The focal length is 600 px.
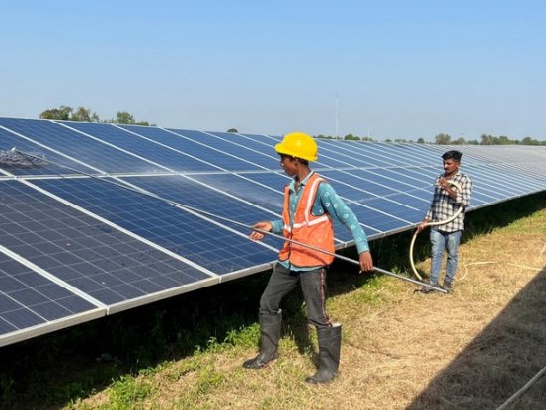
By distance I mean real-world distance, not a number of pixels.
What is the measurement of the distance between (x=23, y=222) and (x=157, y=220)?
133 cm

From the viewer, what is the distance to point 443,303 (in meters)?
8.15

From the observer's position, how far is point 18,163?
6651 mm

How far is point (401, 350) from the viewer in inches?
254

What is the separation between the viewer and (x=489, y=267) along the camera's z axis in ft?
33.9

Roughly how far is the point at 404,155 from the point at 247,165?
9183mm

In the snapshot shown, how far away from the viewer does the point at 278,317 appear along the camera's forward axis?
18.1 feet

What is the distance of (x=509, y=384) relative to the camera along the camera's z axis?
18.1ft

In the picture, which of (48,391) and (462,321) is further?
(462,321)

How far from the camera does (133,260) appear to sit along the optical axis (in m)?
5.04

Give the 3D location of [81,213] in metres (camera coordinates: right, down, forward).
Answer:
(-1.83, 0.09, 5.68)

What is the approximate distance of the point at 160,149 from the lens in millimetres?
9893

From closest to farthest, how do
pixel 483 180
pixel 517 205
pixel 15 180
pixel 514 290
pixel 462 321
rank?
pixel 15 180 → pixel 462 321 → pixel 514 290 → pixel 483 180 → pixel 517 205

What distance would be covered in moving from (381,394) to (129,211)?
3005 mm

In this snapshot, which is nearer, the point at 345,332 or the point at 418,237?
the point at 345,332

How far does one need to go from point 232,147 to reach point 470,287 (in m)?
5.53

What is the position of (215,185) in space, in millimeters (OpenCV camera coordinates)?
(-787, -271, 8176)

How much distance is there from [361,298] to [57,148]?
462cm

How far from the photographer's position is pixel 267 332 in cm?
553

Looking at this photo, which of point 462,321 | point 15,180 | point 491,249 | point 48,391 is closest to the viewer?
point 48,391

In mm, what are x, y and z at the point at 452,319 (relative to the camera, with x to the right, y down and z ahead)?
(2239, 1428, 7474)

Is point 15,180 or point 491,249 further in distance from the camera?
point 491,249

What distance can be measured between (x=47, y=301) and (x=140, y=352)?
1.88 metres
